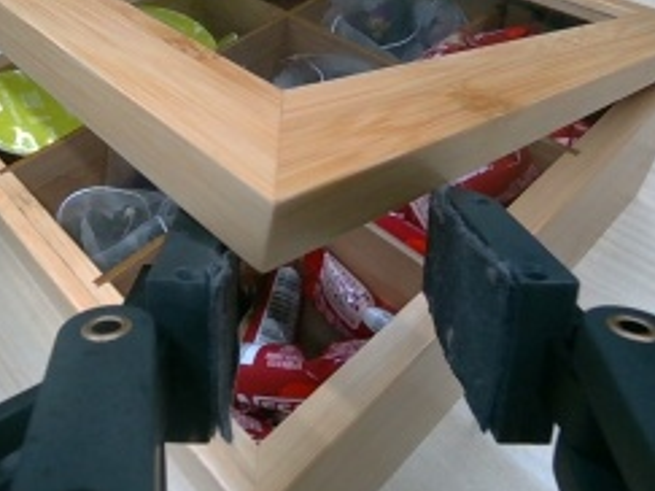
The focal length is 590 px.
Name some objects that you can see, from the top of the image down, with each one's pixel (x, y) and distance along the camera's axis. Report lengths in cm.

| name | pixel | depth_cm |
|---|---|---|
| red snack packet | [464, 39] | 25.6 |
| red snack packet | [508, 176] | 19.5 |
| red snack packet | [394, 225] | 18.3 |
| red snack packet | [330, 287] | 19.9 |
| red snack packet | [276, 316] | 21.2 |
| red snack packet | [338, 354] | 17.9 |
| red snack packet | [273, 376] | 17.8 |

